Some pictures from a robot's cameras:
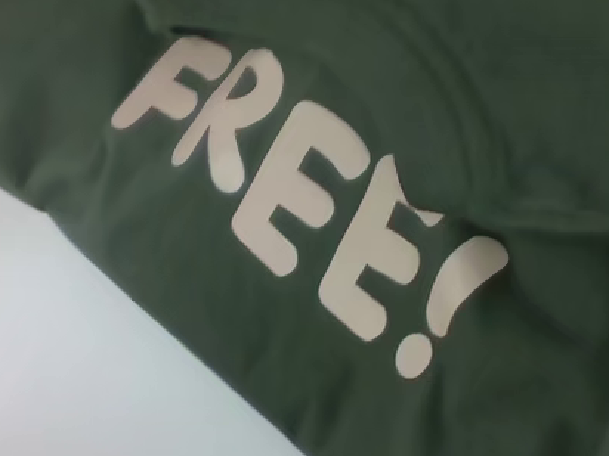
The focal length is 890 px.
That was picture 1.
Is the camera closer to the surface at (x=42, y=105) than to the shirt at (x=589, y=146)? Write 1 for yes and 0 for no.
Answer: 0
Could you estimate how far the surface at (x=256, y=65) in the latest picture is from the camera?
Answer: Maybe 0.331 metres.
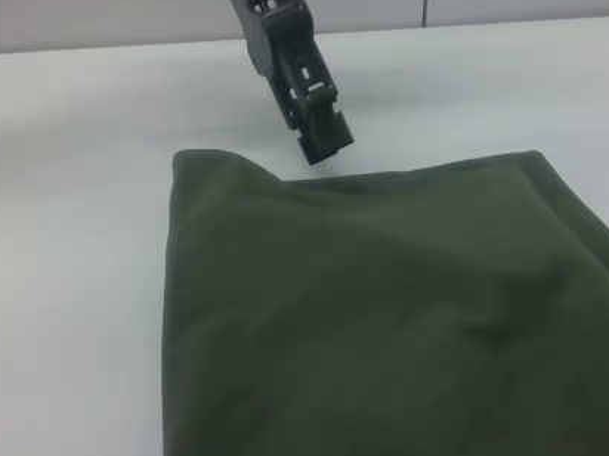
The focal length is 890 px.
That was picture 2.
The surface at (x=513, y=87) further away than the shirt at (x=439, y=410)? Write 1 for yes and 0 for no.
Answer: 1
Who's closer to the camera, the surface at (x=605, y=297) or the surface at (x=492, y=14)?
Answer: The surface at (x=605, y=297) is the nearer one.
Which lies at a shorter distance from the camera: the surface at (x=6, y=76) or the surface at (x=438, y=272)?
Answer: The surface at (x=438, y=272).
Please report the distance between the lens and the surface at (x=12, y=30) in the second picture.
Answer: I'd say 0.762 metres.
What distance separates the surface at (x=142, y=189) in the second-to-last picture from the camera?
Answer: About 0.348 metres.
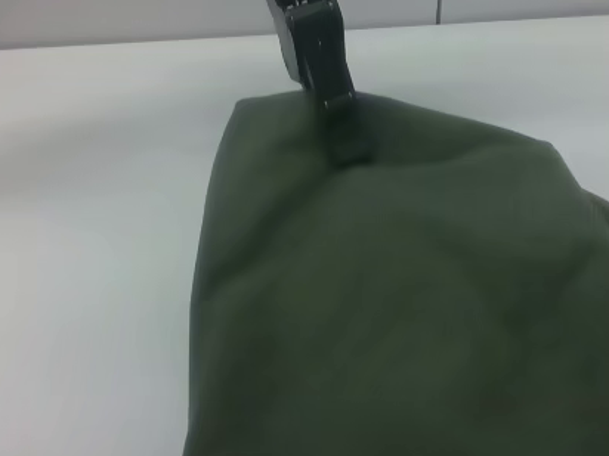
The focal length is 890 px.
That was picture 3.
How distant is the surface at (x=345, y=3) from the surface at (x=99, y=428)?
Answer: Best guess: 0.532 metres.
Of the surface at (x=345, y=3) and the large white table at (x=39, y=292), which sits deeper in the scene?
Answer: That would be the surface at (x=345, y=3).
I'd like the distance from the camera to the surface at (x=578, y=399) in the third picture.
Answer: Roughly 0.310 metres.
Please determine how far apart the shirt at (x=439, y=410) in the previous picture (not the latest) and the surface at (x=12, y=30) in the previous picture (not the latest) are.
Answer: Estimated: 0.552 metres.
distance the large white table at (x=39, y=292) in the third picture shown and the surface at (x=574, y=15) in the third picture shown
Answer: I'd say 0.592 metres.
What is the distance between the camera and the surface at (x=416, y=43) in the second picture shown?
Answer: It's 0.780 metres away.
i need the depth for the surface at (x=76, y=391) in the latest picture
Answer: Around 0.379 metres.
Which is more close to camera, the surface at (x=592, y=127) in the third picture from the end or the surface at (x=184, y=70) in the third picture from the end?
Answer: The surface at (x=592, y=127) in the third picture from the end is closest.
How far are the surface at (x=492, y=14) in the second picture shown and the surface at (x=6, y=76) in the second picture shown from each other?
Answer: Somewhere around 0.427 metres.
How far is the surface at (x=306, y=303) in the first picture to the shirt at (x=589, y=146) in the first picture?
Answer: I'd say 0.105 metres.
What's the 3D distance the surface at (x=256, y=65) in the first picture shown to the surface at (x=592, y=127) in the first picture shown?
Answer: Looks like 0.129 metres.
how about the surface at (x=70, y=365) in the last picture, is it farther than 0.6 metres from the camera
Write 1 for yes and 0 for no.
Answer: 0
